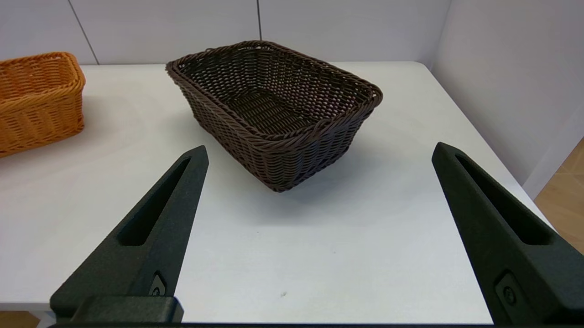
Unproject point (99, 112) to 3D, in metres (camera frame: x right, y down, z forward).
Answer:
(-0.374, -0.104, 0.567)

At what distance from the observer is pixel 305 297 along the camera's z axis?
28.0 centimetres

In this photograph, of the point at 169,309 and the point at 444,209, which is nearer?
the point at 169,309

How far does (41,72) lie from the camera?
53.5 centimetres

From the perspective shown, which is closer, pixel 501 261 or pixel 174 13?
pixel 501 261

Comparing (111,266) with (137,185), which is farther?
(137,185)

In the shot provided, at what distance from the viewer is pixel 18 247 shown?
332 mm

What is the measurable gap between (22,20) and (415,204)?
91.2cm

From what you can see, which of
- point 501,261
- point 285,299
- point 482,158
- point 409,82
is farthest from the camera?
point 409,82

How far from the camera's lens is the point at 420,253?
0.312 meters

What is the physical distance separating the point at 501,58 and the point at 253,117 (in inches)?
15.93

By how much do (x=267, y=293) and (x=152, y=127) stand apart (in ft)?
1.232

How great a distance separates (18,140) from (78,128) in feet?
0.258

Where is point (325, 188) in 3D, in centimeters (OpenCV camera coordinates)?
(4.4, 3.0, 39.1)

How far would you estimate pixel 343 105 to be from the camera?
16.78 inches

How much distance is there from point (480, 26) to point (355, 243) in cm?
45.5

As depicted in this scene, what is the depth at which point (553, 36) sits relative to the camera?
0.363 meters

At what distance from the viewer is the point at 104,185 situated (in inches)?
15.98

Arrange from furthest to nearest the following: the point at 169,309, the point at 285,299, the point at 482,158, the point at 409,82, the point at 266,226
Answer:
the point at 409,82 > the point at 482,158 > the point at 266,226 > the point at 285,299 > the point at 169,309

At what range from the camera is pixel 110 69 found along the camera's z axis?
28.94 inches

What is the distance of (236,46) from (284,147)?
30.4cm

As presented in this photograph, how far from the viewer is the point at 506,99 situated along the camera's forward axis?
1.458 ft

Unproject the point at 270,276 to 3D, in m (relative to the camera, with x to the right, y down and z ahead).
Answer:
(-0.022, 0.112, 0.298)
